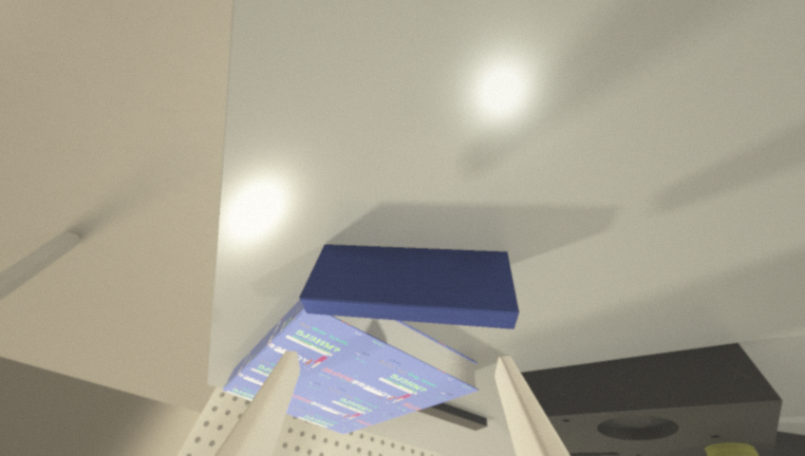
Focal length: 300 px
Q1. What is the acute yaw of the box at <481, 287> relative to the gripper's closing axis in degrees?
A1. 5

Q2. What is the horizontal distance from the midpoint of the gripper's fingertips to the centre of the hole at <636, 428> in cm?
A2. 21.1

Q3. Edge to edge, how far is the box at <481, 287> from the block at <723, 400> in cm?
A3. 13.2

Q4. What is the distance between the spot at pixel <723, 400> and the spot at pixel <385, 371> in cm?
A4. 21.9

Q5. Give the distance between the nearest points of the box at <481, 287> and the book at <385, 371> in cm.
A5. 2.2

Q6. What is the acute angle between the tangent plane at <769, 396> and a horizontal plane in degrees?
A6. 88

